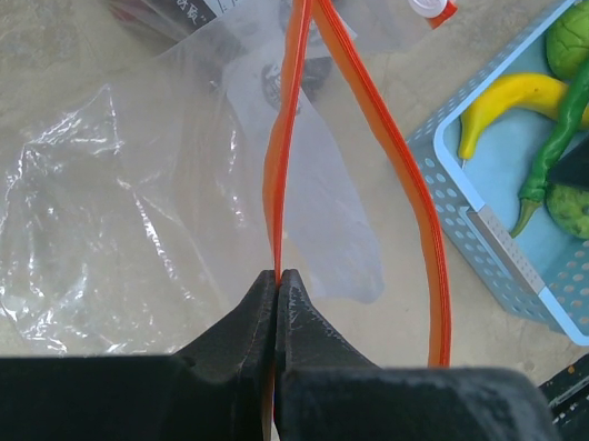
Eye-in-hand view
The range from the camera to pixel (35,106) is 29.7 cm.
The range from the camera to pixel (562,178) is 37.4 cm.
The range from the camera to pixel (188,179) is 32.5 cm.
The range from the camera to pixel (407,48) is 16.5 cm.
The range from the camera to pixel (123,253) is 31.0 cm.
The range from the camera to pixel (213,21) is 21.1 cm.
